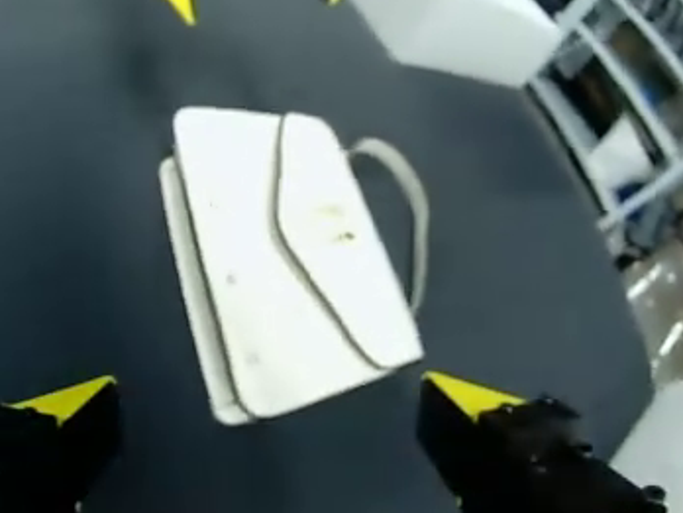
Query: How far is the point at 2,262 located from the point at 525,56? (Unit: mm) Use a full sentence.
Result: The point at 525,56 lies at a distance from the point at 2,262 of about 734 mm.
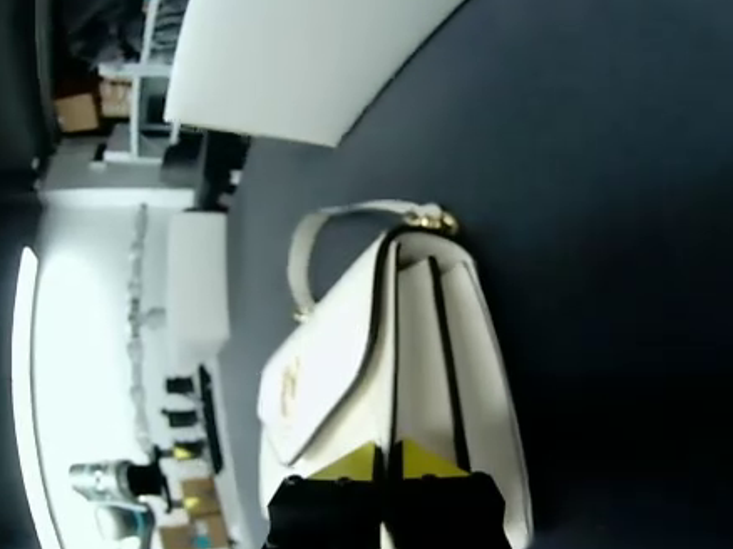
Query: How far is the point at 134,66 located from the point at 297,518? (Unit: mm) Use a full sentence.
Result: The point at 297,518 lies at a distance from the point at 134,66 of about 3038 mm.
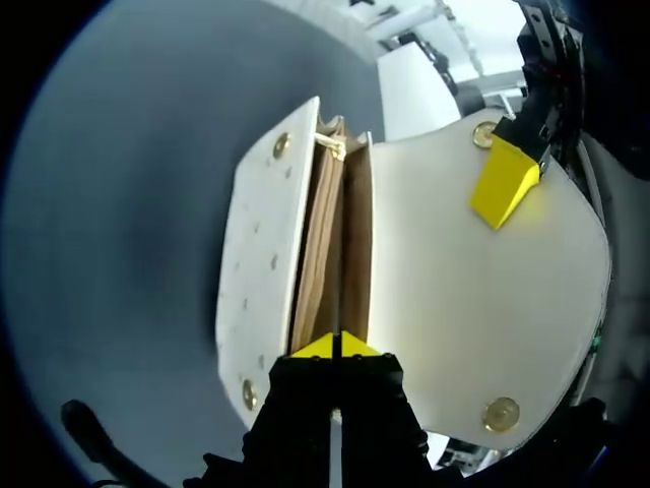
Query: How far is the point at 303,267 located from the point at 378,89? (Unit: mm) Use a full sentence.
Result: The point at 378,89 lies at a distance from the point at 303,267 of about 541 mm.
